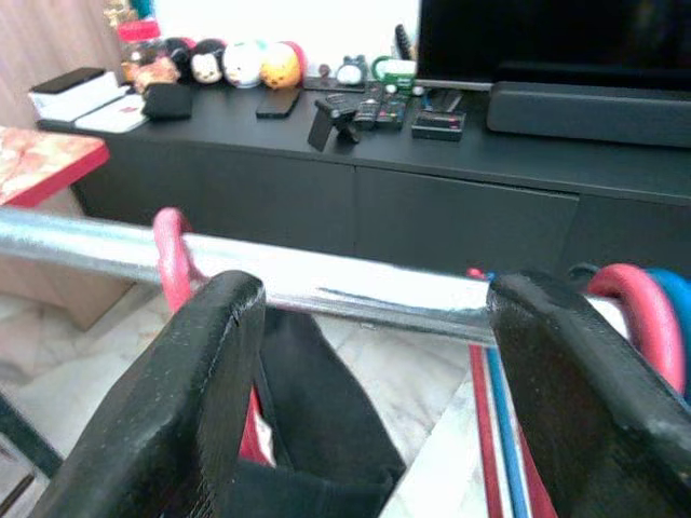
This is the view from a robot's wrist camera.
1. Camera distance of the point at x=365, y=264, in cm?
14.1 centimeters or so.
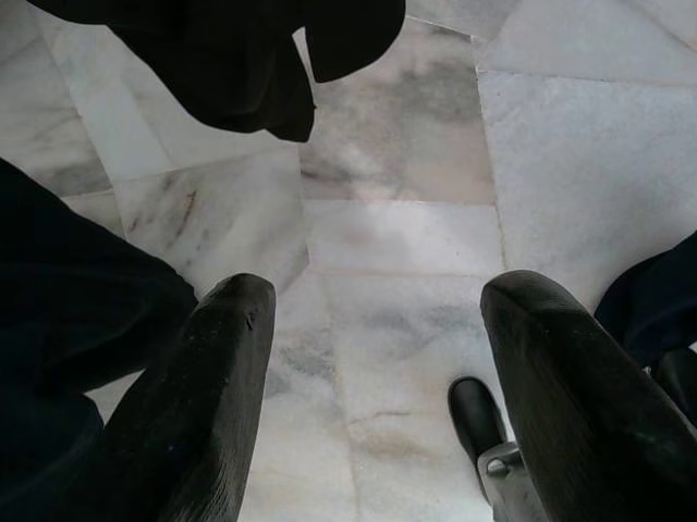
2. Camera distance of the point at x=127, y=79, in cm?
86.0 centimeters or so.
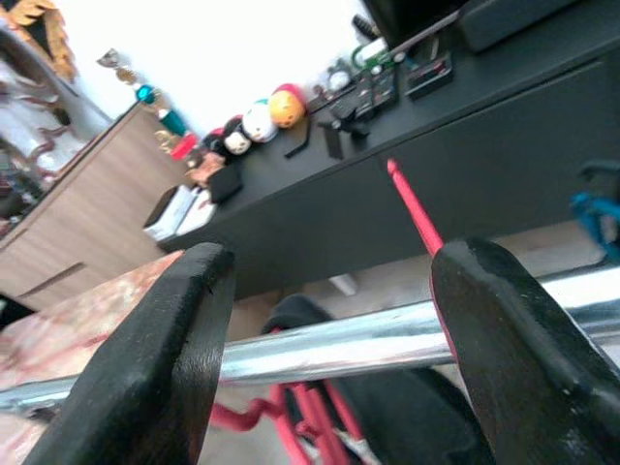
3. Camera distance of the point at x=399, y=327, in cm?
11.5 centimeters or so.
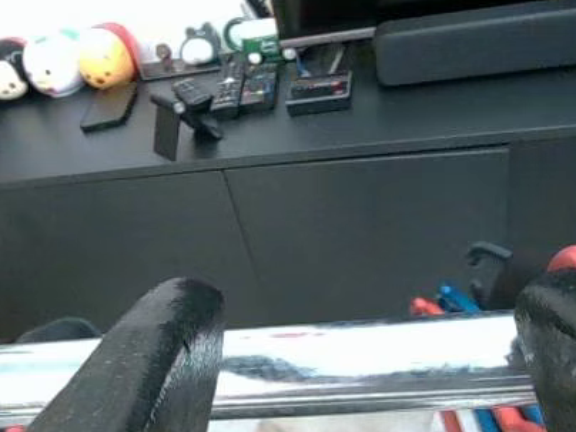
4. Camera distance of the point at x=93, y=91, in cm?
113.9 centimeters or so.
